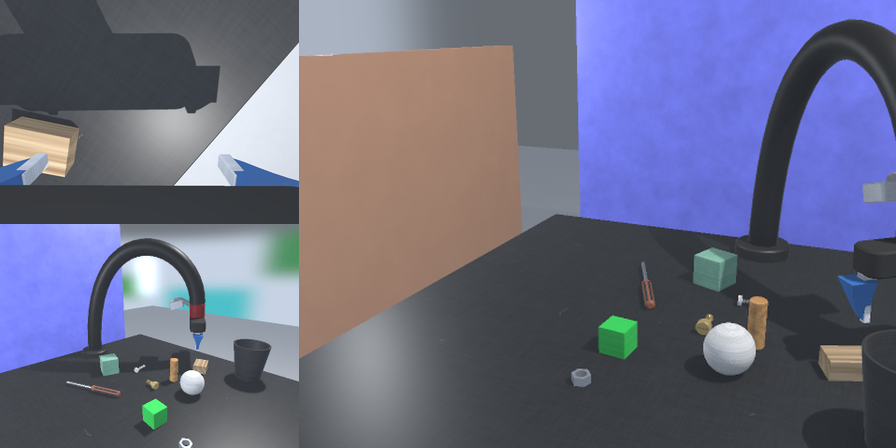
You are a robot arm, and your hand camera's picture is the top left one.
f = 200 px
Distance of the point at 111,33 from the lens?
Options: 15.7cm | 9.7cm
15.7cm
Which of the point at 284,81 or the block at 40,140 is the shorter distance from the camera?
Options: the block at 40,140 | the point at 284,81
the block at 40,140
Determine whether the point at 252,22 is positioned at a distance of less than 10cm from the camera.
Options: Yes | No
No
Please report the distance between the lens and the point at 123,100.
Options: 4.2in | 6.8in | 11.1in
6.8in
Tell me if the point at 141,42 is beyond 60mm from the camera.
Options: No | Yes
Yes
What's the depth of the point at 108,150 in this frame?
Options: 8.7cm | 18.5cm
18.5cm
